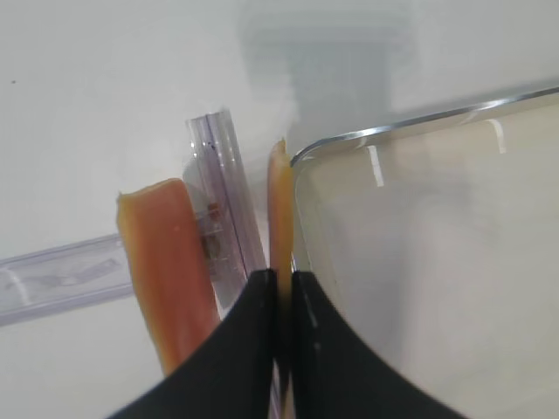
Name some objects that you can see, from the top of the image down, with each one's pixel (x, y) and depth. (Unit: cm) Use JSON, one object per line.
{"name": "clear plastic tray", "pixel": [436, 237], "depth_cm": 23.7}
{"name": "clear plastic tray", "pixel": [60, 279], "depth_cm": 23.1}

